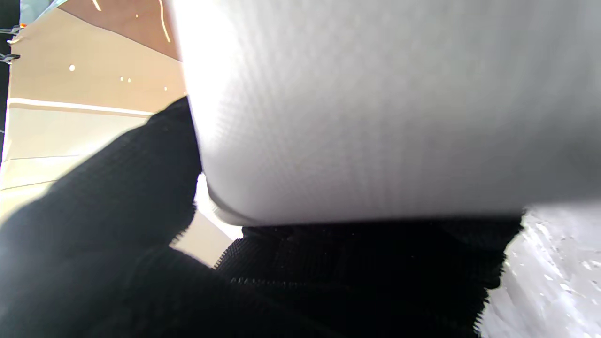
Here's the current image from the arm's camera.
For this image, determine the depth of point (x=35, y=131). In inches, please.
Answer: 31.3 inches
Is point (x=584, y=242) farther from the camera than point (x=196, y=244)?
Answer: No
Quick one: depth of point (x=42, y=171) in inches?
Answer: 29.6 inches
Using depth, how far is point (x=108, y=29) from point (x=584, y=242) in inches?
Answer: 51.8 inches
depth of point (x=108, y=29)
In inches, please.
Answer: 37.2 inches
